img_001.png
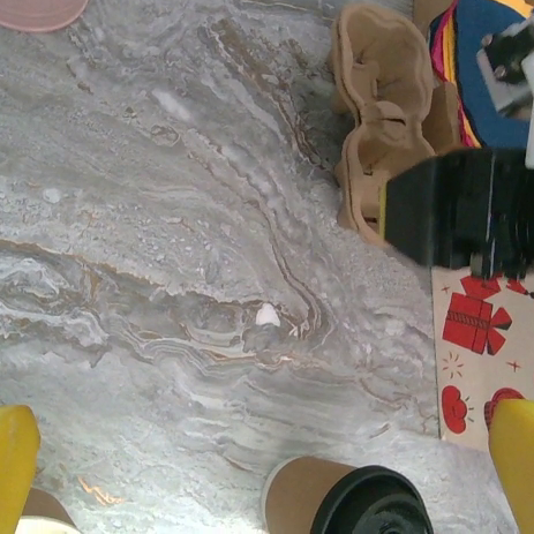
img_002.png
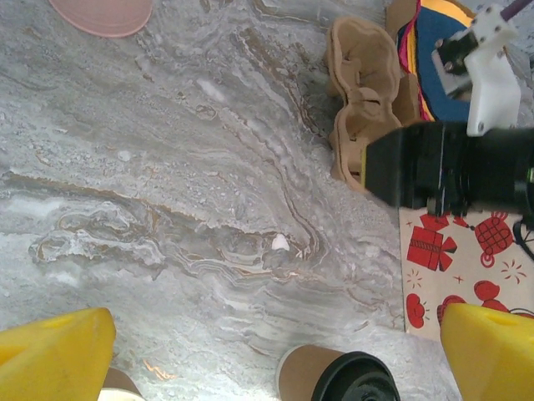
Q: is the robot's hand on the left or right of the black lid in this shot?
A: left
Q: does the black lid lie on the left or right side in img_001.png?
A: right
